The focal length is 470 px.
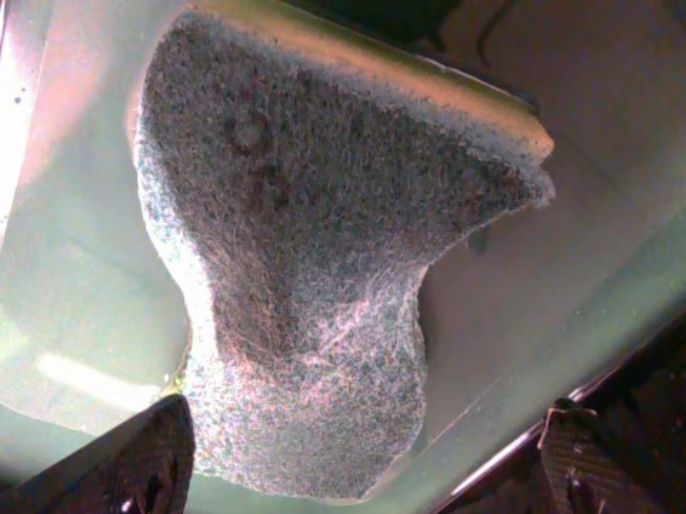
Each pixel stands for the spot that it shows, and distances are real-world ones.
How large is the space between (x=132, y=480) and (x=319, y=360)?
41mm

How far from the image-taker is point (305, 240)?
3.23 inches

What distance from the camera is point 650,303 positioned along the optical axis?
124 millimetres

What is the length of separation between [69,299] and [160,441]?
0.064m

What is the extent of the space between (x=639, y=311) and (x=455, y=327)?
0.171 ft

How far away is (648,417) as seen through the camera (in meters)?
0.121

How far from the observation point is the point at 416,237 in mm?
82

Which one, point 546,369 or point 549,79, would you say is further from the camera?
point 546,369

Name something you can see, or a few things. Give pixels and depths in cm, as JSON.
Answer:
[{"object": "rough grey-green sponge", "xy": [309, 271], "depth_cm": 8.6}]

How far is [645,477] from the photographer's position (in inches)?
2.41

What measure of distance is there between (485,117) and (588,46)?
0.038 meters

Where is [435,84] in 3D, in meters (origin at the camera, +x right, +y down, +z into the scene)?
(0.015, -0.029, 0.077)

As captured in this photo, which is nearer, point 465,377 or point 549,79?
point 549,79

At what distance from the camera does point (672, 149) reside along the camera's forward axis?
3.96 inches

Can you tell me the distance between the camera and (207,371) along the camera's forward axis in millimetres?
109

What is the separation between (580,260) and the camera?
118mm

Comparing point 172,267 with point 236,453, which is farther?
point 236,453

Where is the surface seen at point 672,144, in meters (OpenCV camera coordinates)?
(0.074, -0.025, 0.100)
